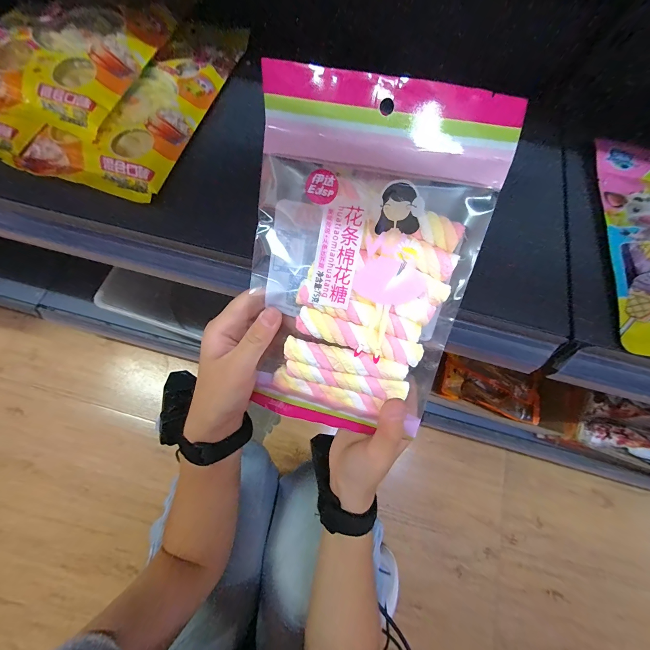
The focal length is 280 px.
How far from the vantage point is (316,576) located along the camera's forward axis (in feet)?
0.97

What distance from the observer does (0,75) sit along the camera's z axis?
0.29m

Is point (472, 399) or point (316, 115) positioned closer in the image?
point (316, 115)

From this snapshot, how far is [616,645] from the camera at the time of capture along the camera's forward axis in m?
0.62

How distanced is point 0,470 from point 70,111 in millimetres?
846

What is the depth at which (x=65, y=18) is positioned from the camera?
1.048ft

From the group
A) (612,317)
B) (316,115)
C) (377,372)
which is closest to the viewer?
(316,115)

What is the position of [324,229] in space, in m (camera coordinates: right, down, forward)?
(0.000, -0.058, 0.172)

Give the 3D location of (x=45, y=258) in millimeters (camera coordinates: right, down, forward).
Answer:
(-739, -177, 745)

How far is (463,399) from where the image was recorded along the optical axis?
587 mm

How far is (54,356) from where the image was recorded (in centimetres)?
75.8

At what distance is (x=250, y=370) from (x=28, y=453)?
0.86m

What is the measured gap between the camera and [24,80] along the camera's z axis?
0.931ft

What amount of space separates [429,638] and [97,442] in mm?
880

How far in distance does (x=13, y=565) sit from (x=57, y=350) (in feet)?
1.58

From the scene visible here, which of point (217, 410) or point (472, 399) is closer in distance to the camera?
point (217, 410)

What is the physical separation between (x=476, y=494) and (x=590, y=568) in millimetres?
283

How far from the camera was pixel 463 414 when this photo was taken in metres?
0.60

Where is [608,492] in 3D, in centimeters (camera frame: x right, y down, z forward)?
(68.0, 40.3, 67.7)

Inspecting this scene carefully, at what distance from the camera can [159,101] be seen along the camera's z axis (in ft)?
1.06

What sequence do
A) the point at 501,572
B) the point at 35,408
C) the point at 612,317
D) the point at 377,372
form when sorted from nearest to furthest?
the point at 377,372, the point at 612,317, the point at 501,572, the point at 35,408

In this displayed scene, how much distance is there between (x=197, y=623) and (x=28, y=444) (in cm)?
68.4

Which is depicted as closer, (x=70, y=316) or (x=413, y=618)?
(x=413, y=618)
